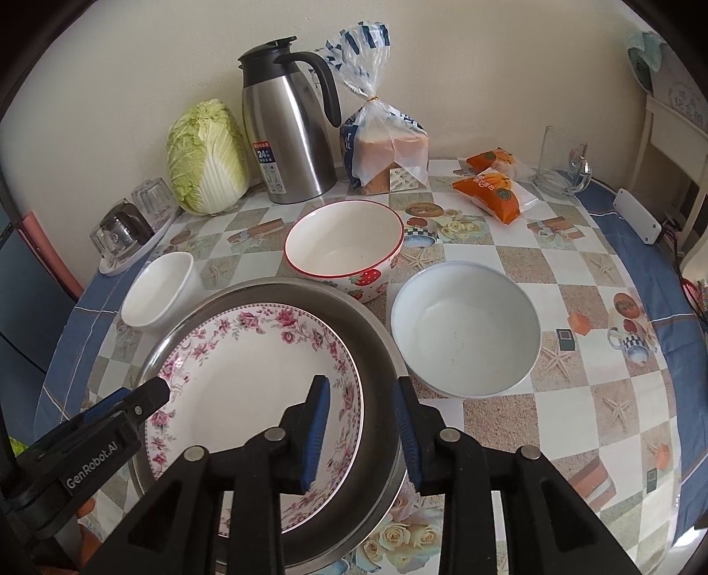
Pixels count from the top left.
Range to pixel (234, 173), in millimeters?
About 389 mm.
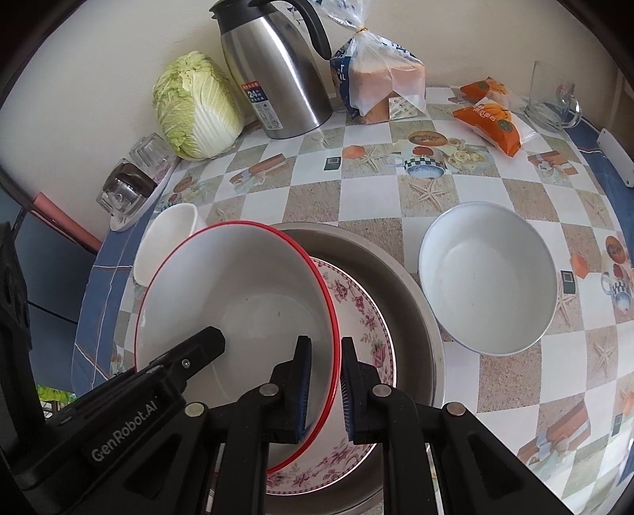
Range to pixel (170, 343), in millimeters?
About 123 mm.
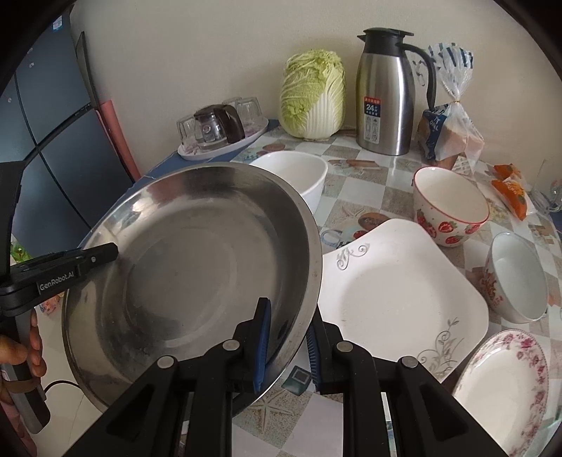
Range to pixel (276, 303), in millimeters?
About 133 mm.
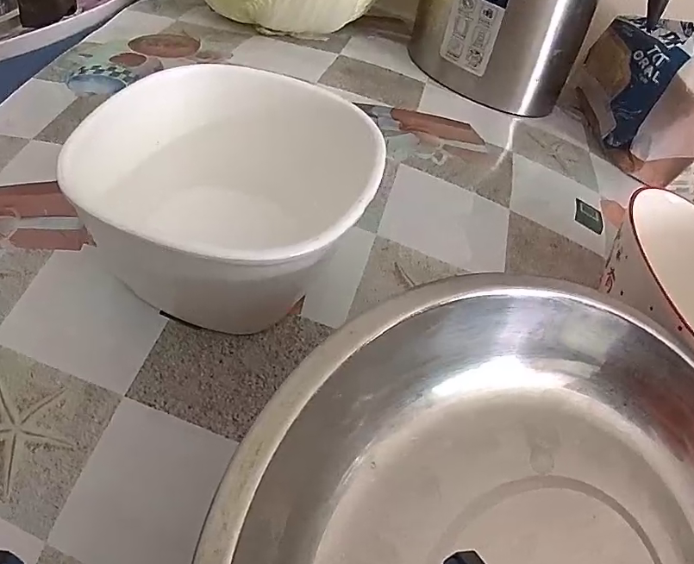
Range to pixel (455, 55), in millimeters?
About 367 mm.
